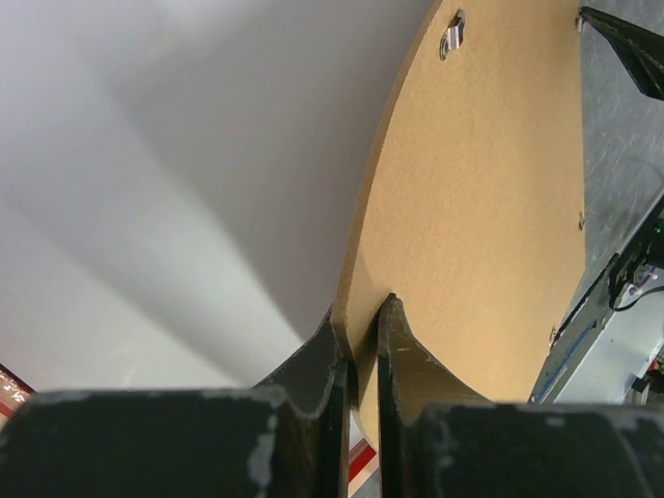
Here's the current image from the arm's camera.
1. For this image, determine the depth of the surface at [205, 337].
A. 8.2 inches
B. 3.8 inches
A
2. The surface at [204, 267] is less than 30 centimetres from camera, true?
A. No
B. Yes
B
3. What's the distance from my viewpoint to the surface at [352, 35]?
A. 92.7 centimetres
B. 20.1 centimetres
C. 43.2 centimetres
B
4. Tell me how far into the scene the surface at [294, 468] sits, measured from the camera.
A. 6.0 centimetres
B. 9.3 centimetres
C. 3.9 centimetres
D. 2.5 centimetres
C
